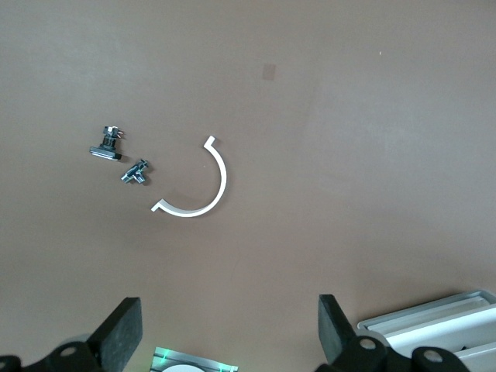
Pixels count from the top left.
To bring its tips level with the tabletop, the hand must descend 45.4 cm.
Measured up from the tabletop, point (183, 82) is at 0.0 cm.
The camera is 60.5 cm above the tabletop.
